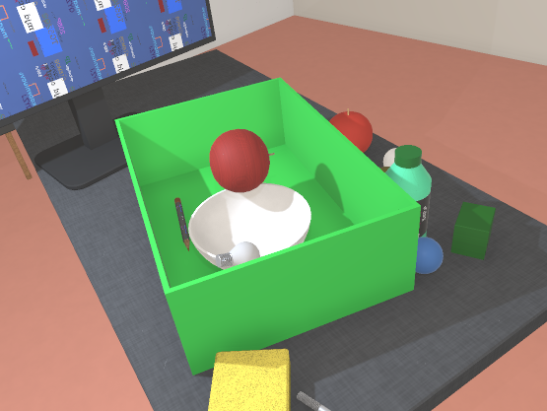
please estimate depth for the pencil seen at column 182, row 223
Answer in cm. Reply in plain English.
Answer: Measured from the camera, the pencil seen at column 182, row 223 is 69.6 centimetres away.
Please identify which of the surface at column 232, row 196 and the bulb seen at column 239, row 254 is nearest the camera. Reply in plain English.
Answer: Between the surface at column 232, row 196 and the bulb seen at column 239, row 254, the one closer to the camera is the bulb seen at column 239, row 254.
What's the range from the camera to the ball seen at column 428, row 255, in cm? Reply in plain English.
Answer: The z-distance from the camera to the ball seen at column 428, row 255 is 56.0 centimetres.
